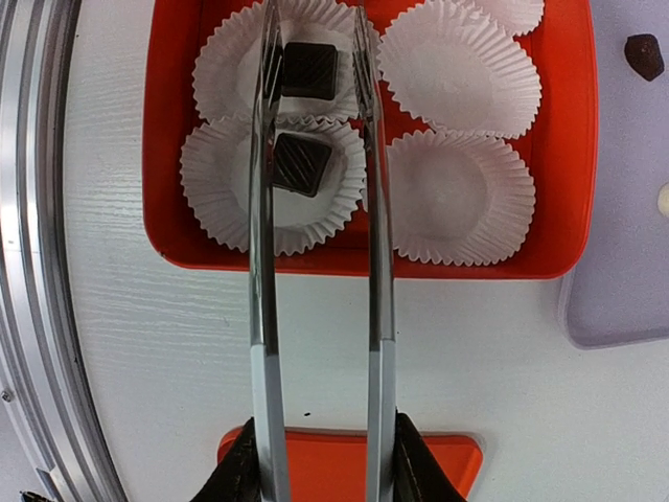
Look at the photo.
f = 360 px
Which direction, right or left as seen in the image, should the dark chocolate at (300, 157) be nudged to get it farther from the paper cup at (454, 68)? left
Suppose you tipped the photo onto its side so its top edge faced right. Which of the dark chocolate at (300, 157) or the dark chunk at (309, 63) would sit nearer the left edge? the dark chocolate
If the paper cup at (454, 68) and the dark chunk at (309, 63) traded places, would the dark chunk at (309, 63) end up to the right or left of the paper cup at (454, 68)? right
Which has less clearance from the photo's bottom edge, the dark chunk at (309, 63) or the dark chocolate at (300, 157)? the dark chocolate
If the robot grabbed at the view's centre and missed the purple tray at (614, 303), on which side of the purple tray at (614, 303) did that attempt land, left or right? left
